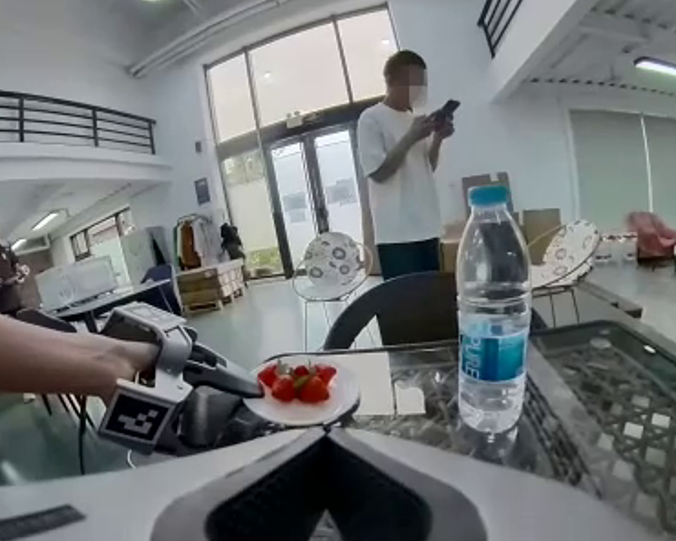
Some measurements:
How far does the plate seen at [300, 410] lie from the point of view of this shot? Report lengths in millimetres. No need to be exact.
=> 290
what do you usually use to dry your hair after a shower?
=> a towel or hair dryer
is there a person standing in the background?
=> Yes, someone in a white t-shirt is standing there.
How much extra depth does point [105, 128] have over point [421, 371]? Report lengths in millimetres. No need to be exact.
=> 2929
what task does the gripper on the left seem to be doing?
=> handling a plate of strawberries
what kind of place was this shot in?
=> It's a bright indoor space with high ceilings and big glass doors.
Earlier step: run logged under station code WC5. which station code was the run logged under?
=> It was logged under station code WC5.
